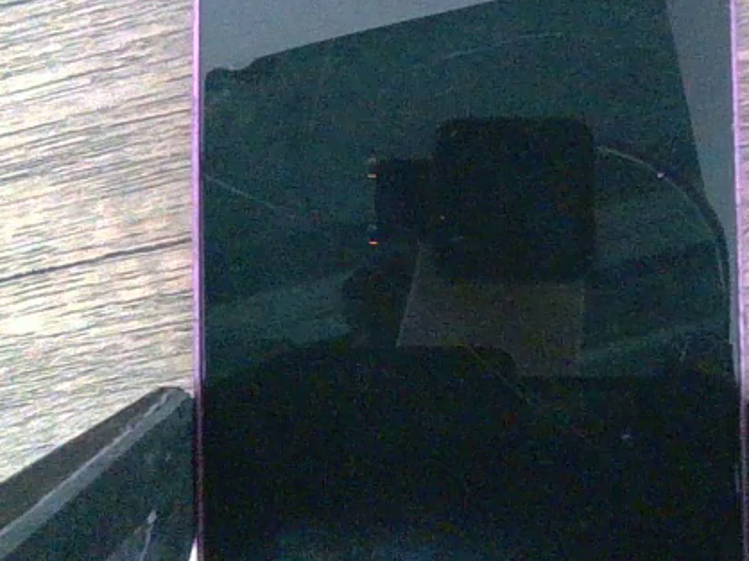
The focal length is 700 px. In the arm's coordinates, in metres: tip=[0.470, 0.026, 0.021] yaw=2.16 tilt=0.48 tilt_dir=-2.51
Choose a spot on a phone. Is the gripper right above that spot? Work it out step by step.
Phone: pixel (470, 359)
Spot straight below the gripper: (472, 433)
Offset right in the image ≈ 0.000 m
Offset up in the image ≈ 0.011 m
Image right, in the arm's axes = (cos(yaw), sin(yaw)) = (cos(2.16), sin(2.16)) = (-0.556, 0.831)
Image up, in the arm's axes = (-sin(yaw), cos(yaw)) = (-0.831, -0.556)
Move = offset right × image right + offset up × image up = 0.000 × (-0.556, 0.831) + 0.011 × (-0.831, -0.556) = (-0.009, -0.006) m
New position = tip + move = (0.470, 0.026) + (-0.009, -0.006) = (0.461, 0.020) m
Length of the move = √((-0.009)² + (-0.006)²) = 0.011 m
Lined up (within 0.02 m)? 0.011 < 0.02, so yes
